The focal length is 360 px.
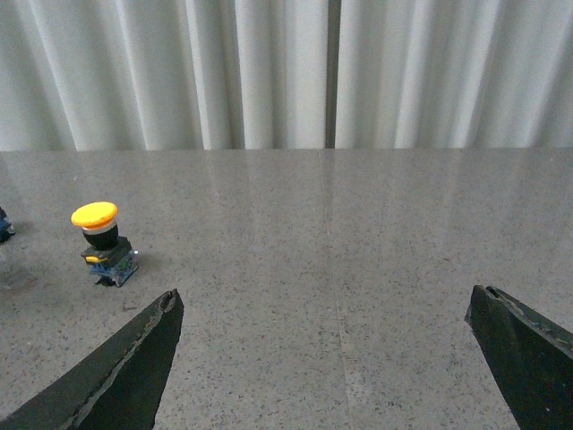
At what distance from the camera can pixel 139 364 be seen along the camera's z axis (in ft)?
0.248

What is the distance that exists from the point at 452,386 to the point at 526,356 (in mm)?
201

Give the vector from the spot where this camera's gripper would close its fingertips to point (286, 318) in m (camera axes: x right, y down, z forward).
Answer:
(-0.008, 0.063, 0.207)

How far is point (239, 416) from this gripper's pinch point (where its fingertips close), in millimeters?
176

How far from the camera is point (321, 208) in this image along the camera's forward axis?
481mm

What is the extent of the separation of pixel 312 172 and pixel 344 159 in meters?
0.087

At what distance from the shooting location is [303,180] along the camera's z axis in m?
0.563

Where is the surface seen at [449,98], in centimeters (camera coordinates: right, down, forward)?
(31.1, -23.0, 67.6)

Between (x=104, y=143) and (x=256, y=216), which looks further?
(x=104, y=143)

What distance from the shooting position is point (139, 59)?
0.624 meters

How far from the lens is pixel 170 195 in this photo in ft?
1.709

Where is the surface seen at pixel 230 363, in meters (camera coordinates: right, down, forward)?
(-0.043, 0.109, 0.270)

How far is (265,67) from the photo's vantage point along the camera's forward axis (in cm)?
63.7

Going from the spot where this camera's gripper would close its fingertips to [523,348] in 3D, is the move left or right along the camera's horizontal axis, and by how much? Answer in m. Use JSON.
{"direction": "right", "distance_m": 0.046}

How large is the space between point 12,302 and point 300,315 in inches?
10.59

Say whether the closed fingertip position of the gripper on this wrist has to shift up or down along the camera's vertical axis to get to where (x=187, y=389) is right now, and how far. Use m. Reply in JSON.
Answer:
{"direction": "down", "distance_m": 0.098}

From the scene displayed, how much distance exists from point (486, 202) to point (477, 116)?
10.55 inches

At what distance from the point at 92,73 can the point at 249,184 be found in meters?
0.387

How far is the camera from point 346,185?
1.784ft

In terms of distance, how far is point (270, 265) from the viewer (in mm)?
374

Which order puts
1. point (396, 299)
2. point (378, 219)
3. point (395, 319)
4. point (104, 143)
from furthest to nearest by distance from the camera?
point (104, 143) → point (378, 219) → point (396, 299) → point (395, 319)

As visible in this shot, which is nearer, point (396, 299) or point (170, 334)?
point (170, 334)

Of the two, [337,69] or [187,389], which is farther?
[337,69]

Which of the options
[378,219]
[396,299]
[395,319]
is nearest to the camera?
[395,319]

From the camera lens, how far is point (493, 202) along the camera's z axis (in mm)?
488

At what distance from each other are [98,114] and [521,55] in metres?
0.797

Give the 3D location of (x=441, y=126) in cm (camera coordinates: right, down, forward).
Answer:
(30.6, -18.3, 70.2)
